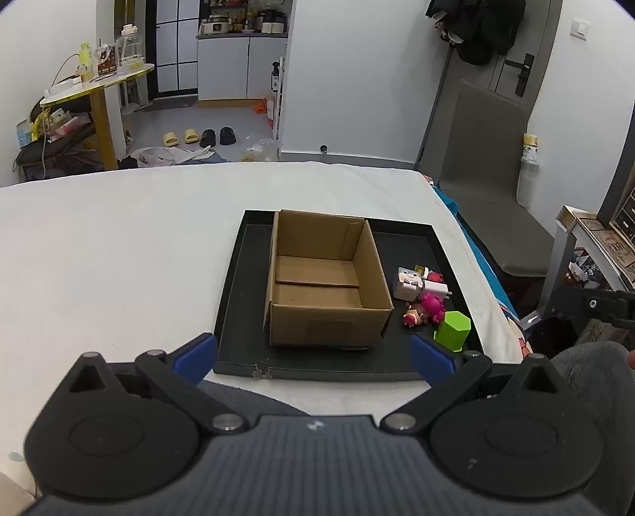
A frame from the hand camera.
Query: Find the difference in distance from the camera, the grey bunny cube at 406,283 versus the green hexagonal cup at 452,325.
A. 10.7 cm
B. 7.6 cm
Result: B
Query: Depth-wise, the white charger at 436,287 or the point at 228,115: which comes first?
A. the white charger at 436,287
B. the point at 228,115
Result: A
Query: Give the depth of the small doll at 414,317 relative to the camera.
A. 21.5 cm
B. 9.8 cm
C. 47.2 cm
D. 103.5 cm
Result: C
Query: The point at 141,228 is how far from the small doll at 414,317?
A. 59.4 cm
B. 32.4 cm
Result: A
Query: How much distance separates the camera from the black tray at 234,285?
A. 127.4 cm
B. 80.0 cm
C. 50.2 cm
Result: C
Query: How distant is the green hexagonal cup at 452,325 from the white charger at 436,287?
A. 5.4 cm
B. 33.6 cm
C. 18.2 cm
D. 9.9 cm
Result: D
